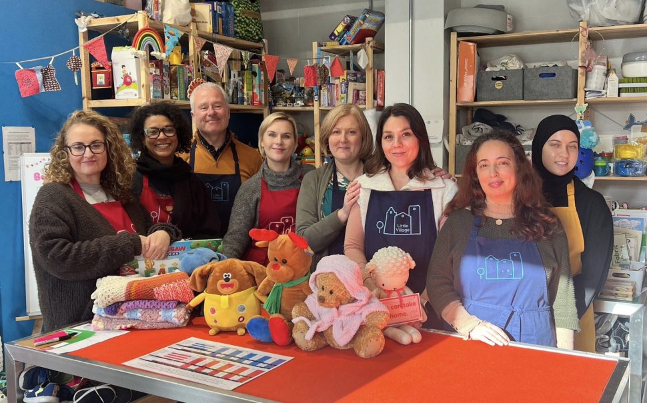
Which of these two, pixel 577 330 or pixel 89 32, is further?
pixel 89 32

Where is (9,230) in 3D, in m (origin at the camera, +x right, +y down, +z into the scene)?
(-1.89, 0.18, 3.43)

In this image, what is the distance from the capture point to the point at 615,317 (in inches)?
95.9

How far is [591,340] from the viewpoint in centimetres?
214

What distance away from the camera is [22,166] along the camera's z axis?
3402mm

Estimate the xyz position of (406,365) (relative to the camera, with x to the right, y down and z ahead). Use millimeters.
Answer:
(229, 452, 1575)

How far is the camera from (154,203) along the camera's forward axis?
2.51 metres

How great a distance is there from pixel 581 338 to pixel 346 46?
3422mm

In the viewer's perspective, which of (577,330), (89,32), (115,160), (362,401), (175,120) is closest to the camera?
(362,401)

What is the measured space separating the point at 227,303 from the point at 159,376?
14.2 inches

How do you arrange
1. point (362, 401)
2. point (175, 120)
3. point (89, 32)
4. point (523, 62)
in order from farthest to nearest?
1. point (523, 62)
2. point (89, 32)
3. point (175, 120)
4. point (362, 401)

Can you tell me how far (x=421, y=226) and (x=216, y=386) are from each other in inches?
40.3

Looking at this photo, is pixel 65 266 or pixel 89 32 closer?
pixel 65 266

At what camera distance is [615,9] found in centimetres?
401

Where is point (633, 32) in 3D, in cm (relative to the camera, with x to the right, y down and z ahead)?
(229, -124, 421)

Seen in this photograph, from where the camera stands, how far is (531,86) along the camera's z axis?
14.3 feet

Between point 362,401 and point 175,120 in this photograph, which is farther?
point 175,120

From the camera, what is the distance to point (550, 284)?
1.91 m

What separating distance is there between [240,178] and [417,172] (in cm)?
107

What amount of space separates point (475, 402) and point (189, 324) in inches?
40.1

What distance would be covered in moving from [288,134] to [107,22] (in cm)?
191

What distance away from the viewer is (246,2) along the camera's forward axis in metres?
5.04

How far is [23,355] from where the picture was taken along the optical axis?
1807 millimetres
